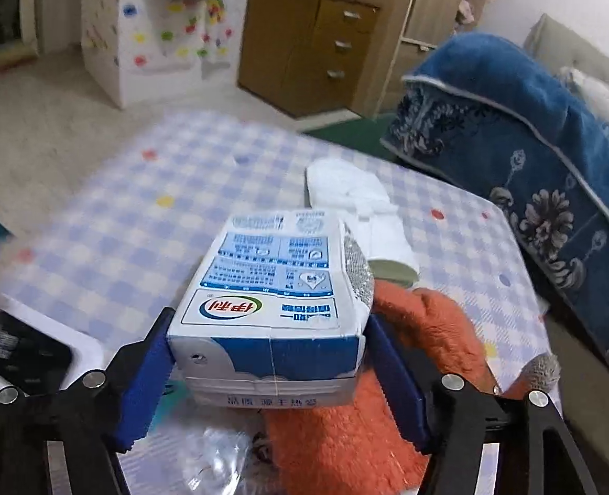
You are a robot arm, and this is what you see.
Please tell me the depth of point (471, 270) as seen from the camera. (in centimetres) 26.8
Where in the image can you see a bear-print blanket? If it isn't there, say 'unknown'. unknown
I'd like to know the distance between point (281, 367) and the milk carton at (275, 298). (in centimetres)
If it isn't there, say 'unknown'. 2.7
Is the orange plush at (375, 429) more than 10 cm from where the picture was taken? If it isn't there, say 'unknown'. Yes
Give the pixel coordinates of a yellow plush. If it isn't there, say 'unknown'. unknown
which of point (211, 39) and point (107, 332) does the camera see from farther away point (211, 39)
